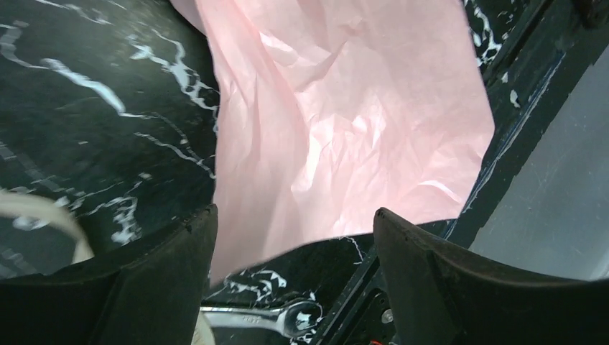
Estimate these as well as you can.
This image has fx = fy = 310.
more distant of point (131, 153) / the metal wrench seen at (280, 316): the metal wrench seen at (280, 316)
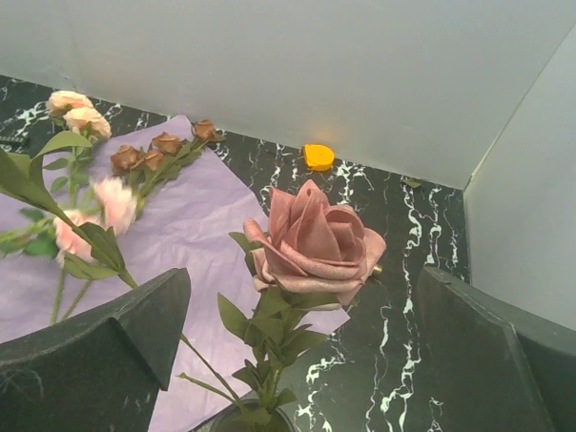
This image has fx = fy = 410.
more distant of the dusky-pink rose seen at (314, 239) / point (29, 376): the dusky-pink rose seen at (314, 239)
